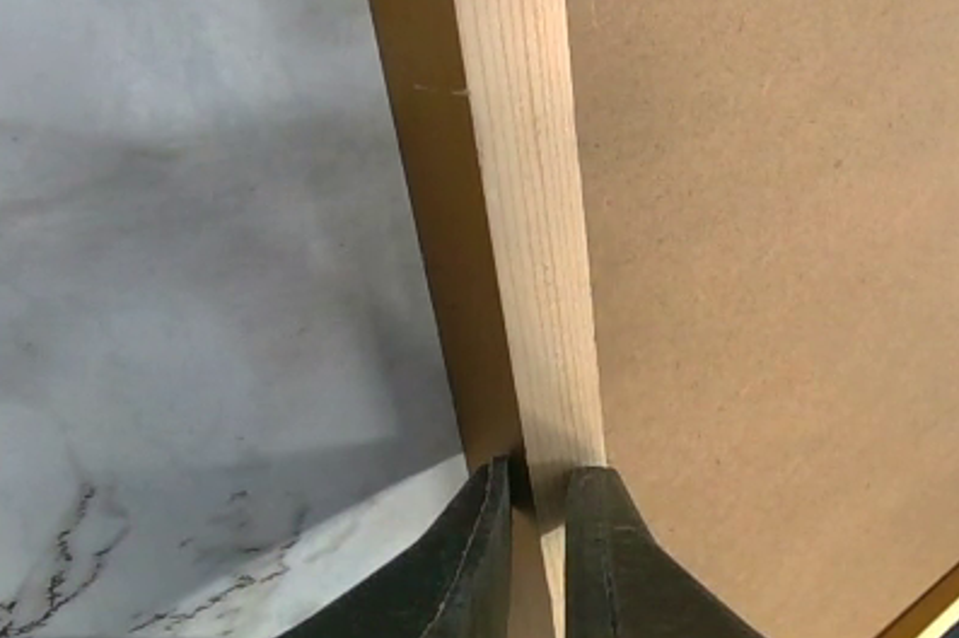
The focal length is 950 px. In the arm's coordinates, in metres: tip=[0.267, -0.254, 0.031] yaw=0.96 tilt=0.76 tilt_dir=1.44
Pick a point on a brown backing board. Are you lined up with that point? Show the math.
Brown backing board: pixel (928, 51)
Spot straight below the gripper: (485, 442)
Offset right in the picture ≈ 0.097 m
Offset up in the picture ≈ 0.052 m
Picture right, in the arm's axes = (cos(yaw), sin(yaw)) = (cos(0.96), sin(0.96)) = (0.574, 0.819)
Picture up, in the arm's axes = (-sin(yaw), cos(yaw)) = (-0.819, 0.574)
Move = offset right × picture right + offset up × picture up = 0.097 × (0.574, 0.819) + 0.052 × (-0.819, 0.574) = (0.013, 0.109) m
New position = tip + move = (0.267, -0.254) + (0.013, 0.109) = (0.280, -0.145) m
Length of the move = √(0.013² + 0.109²) = 0.110 m
Lined up (within 0.02 m)? 0.110 ≥ 0.02, so no
